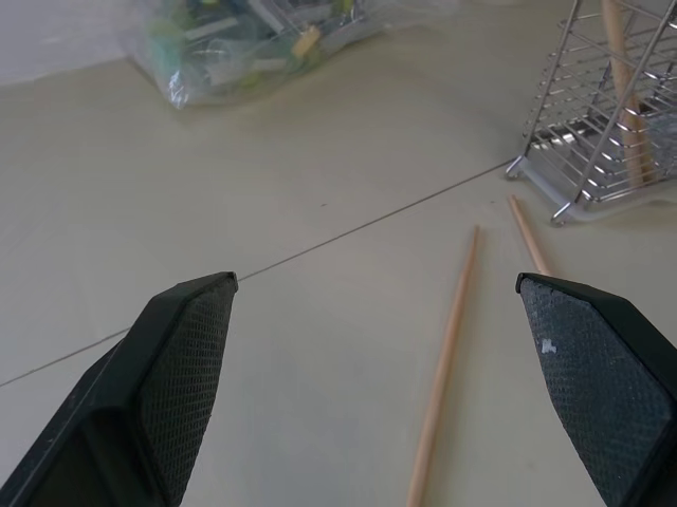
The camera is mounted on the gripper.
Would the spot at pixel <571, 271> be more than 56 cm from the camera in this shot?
No

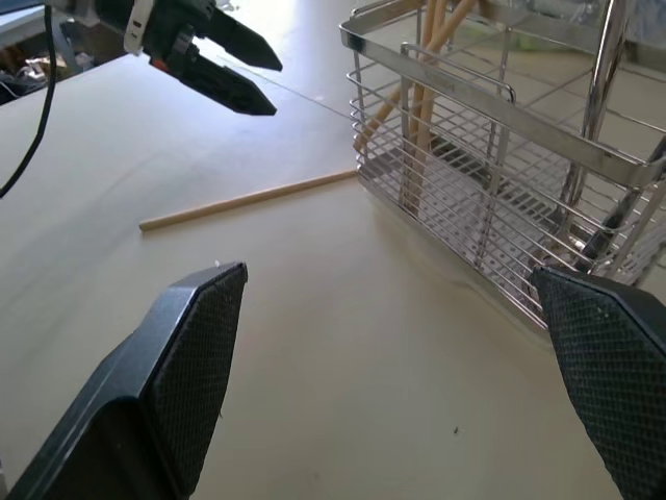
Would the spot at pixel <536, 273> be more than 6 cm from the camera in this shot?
Yes

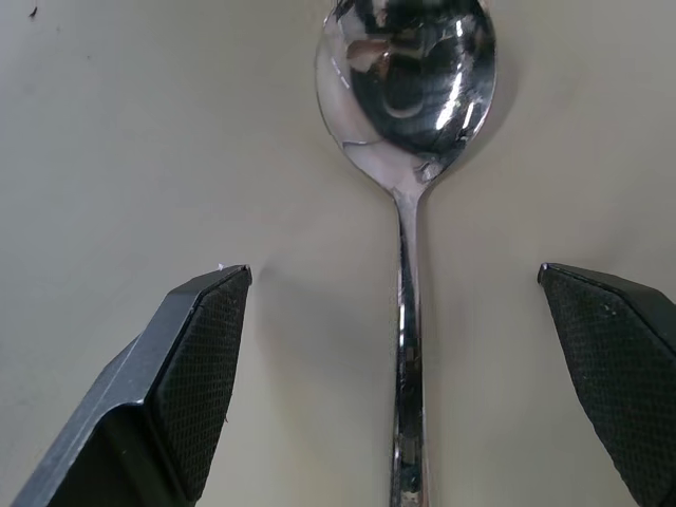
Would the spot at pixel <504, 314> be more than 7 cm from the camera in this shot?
Yes

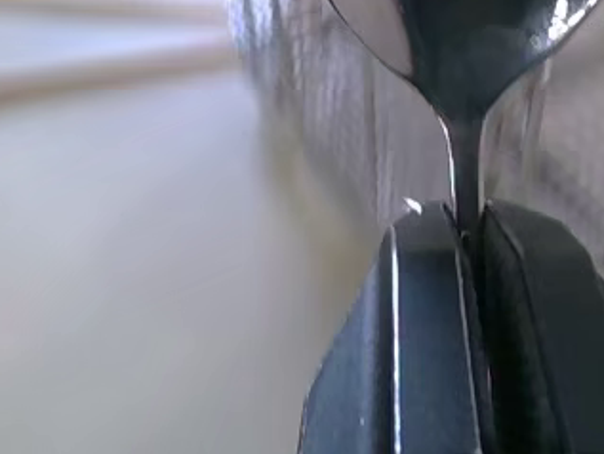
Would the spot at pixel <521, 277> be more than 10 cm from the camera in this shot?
No

